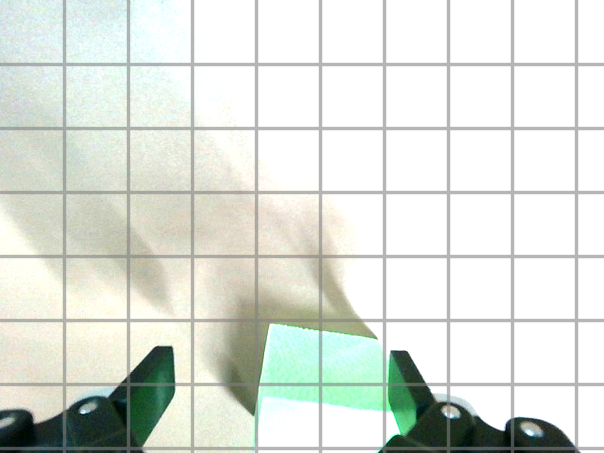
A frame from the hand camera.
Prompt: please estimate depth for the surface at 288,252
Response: About 0.184 meters.

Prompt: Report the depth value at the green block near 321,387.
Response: About 0.152 meters.

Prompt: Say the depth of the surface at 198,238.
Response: About 0.181 meters.

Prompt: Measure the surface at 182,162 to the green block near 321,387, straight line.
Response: About 0.119 meters.

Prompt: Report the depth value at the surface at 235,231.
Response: About 0.181 meters.

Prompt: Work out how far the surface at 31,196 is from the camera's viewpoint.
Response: About 0.173 meters.

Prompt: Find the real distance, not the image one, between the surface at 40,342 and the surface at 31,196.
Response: About 0.076 meters.

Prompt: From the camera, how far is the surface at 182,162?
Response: About 0.173 meters.

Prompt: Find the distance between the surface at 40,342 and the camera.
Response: About 0.189 meters.

